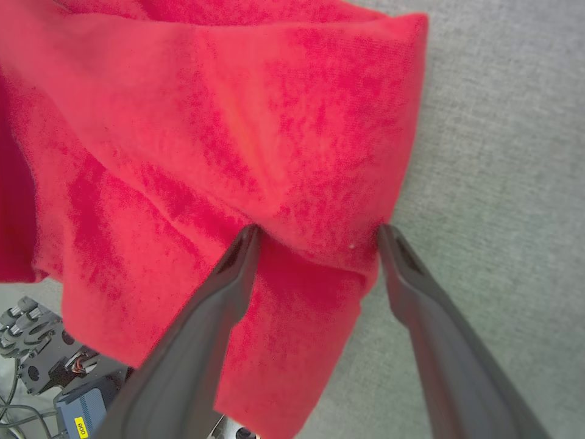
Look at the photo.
Question: How far back from the lens is the spot at pixel (427, 274)?
Answer: 8.1 cm

Question: If I'm looking through this camera, how far away is the spot at pixel (46, 114)?
Answer: 14.5 cm

Question: Camera-to-spot at pixel (460, 266) range?
Answer: 10.9 cm

Question: Tell me: the spot at pixel (584, 362) or the spot at pixel (487, 366), which is nearer the camera?
Answer: the spot at pixel (487, 366)

